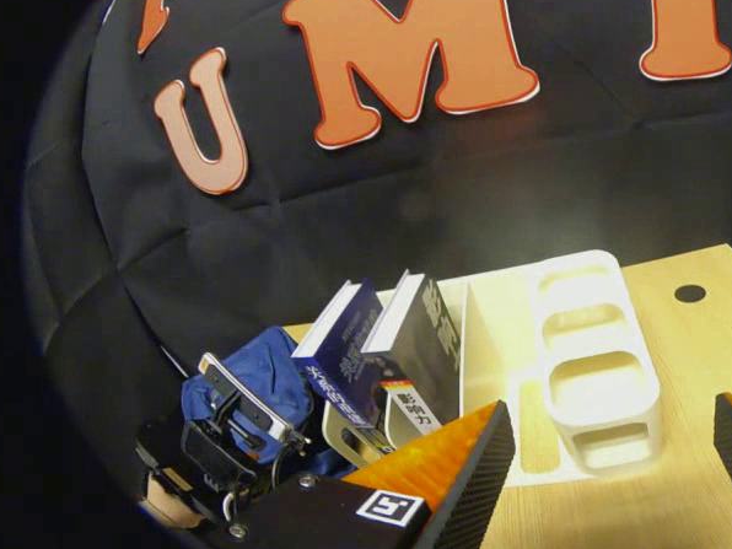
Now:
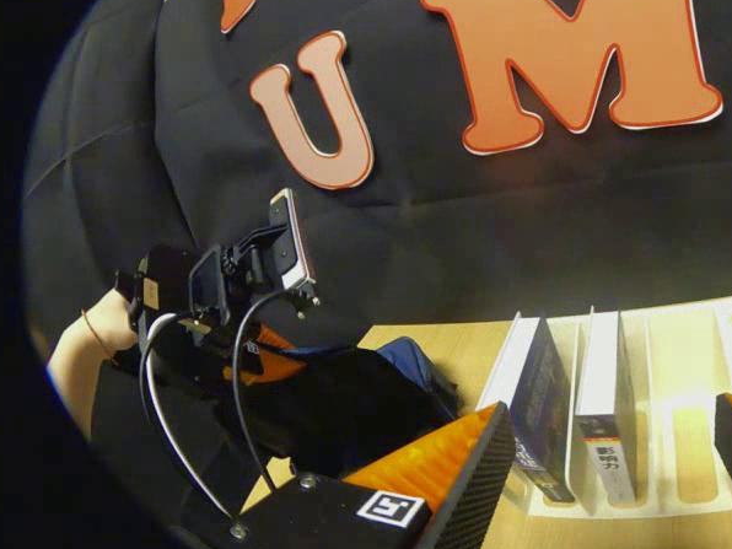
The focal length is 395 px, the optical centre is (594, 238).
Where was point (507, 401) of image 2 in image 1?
[311, 353]
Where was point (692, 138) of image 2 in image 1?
[517, 118]
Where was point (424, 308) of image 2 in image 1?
[305, 306]
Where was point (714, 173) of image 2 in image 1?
[539, 151]
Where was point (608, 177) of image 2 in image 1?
[443, 161]
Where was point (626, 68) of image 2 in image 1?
[448, 59]
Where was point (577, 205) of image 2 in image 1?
[417, 191]
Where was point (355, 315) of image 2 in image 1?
[249, 316]
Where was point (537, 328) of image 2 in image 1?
[358, 292]
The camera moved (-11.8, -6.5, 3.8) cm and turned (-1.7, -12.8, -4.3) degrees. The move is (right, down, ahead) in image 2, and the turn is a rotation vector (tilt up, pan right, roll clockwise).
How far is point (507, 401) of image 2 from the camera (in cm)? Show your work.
In image 1: (311, 353)
Lens distortion: too large to triangulate
Estimated depth ≈ 29.2 cm
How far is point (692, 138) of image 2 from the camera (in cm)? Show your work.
In image 1: (517, 118)
Lens distortion: too large to triangulate
Estimated depth ≈ 53.3 cm
